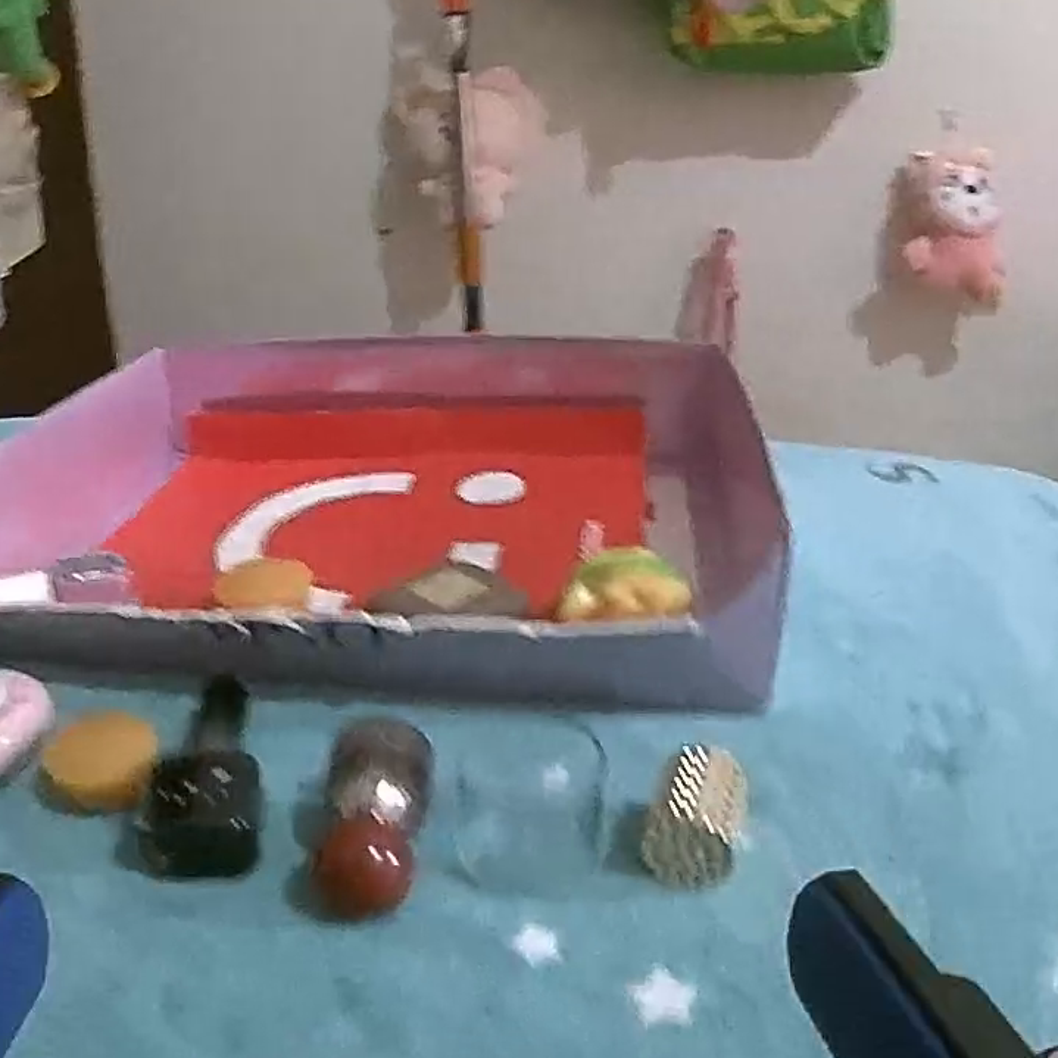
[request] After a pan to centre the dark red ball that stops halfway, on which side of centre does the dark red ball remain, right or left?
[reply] Left.
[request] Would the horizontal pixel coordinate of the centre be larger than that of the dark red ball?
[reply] Yes.
